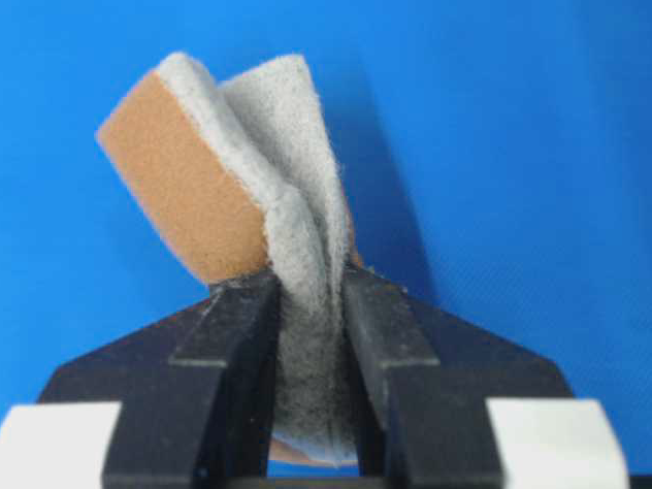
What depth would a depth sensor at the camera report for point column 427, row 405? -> approx. 2.9 inches
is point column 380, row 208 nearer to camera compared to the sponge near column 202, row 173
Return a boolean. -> false
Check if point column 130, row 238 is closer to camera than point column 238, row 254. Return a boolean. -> false
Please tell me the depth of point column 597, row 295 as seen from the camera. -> approx. 7.5 inches
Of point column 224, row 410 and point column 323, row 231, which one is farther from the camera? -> point column 323, row 231
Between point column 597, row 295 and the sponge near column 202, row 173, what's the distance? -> approx. 4.5 inches
